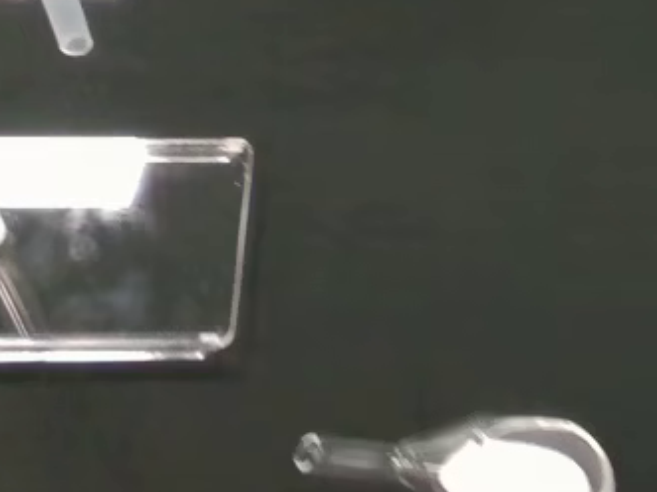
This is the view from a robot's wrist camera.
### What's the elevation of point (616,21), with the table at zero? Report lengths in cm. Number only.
0.0

